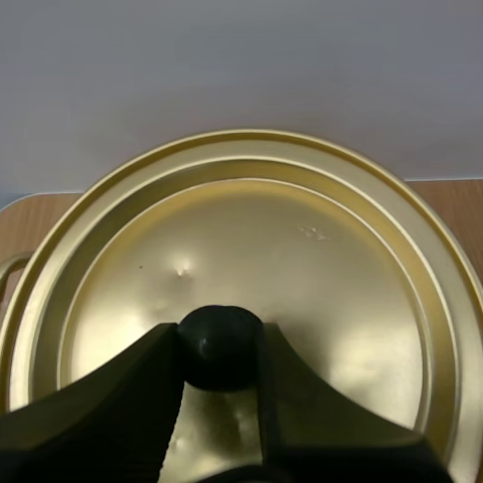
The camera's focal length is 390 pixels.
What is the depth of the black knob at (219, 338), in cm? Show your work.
Physical size ≈ 2.6 cm
Edges: (219, 305), (219, 390)
Size in the image = 390 - 305 = 85 px
Distance from the camera = focal length * physical size / size in the image = 390 * 2.6 / 85 = 11.9 cm
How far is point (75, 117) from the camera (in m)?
0.20
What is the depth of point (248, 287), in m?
0.16
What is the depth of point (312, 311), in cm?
15.3
